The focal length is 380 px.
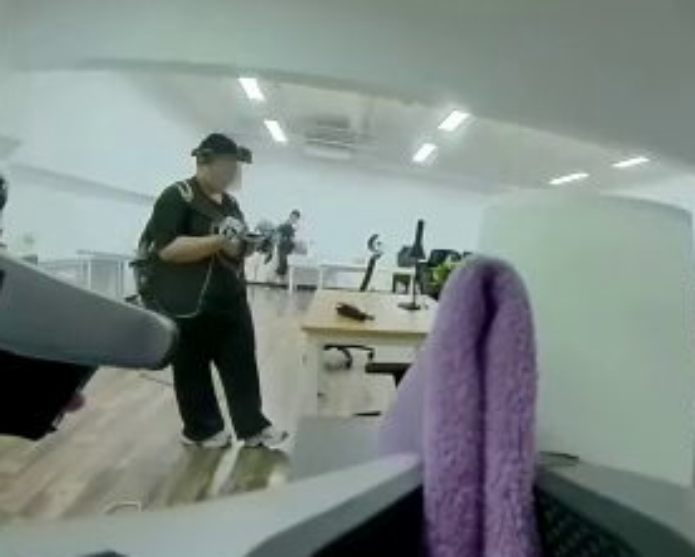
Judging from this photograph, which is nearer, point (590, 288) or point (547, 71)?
point (590, 288)

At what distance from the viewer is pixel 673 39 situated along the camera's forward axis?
2028 millimetres

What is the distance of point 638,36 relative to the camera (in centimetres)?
208.9

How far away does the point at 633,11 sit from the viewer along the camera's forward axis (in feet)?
6.685

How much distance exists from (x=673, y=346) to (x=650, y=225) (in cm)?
5.5

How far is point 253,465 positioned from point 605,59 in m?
3.554

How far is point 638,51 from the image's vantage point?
6.970 feet

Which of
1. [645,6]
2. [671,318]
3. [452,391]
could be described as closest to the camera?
[452,391]

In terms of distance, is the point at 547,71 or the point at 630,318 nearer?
the point at 630,318

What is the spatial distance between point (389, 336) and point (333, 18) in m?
2.081

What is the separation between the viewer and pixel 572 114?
232.4cm

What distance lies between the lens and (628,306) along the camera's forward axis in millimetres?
120

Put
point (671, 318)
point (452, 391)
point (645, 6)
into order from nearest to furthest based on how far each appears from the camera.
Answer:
point (452, 391) → point (671, 318) → point (645, 6)

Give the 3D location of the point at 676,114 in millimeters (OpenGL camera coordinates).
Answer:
(2661, 1426, -2210)

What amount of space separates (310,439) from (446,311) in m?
0.625

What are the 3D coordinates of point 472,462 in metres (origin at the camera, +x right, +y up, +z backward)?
(0.027, -0.044, -0.081)

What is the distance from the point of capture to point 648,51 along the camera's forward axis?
210.8cm

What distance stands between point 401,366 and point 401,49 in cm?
204.5

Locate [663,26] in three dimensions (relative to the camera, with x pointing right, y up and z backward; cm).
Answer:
(244.5, 216.3, -201.8)

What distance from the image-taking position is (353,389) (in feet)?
9.536

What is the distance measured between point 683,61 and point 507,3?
5.555ft

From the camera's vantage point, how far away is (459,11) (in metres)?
2.222

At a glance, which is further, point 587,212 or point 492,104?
point 492,104
